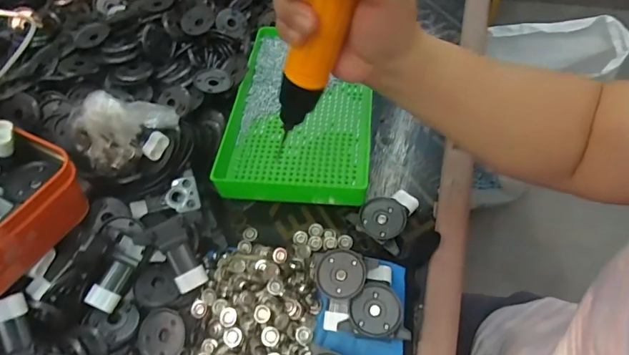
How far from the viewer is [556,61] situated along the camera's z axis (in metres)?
0.732

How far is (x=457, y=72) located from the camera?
293 millimetres

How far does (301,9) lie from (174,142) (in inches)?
8.51

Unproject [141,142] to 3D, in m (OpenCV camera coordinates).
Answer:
(-0.166, -0.034, 0.408)

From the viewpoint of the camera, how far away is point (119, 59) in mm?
472

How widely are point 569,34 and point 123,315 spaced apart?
29.59 inches

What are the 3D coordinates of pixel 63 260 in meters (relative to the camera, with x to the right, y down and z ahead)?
(-0.210, 0.069, 0.356)

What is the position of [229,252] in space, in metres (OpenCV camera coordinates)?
(-0.082, 0.072, 0.410)

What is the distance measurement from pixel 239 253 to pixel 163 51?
0.860 ft

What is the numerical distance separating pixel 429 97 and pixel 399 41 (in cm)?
5.9

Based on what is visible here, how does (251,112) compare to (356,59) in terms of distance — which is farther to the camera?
(251,112)

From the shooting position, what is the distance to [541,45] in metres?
0.723

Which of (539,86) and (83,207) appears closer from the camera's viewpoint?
(539,86)

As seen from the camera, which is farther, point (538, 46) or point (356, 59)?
point (538, 46)

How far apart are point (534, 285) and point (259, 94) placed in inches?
34.59

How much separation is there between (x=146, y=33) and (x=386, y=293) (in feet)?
1.244

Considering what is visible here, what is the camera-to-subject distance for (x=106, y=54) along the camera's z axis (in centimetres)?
47.3

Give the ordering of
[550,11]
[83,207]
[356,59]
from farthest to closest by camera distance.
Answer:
[550,11] → [83,207] → [356,59]

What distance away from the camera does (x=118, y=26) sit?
0.502 meters

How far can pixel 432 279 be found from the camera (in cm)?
38.3

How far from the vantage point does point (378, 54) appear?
26.2cm

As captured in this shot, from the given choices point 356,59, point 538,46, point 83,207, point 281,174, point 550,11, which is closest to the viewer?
point 356,59

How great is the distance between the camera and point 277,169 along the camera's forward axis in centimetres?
43.0
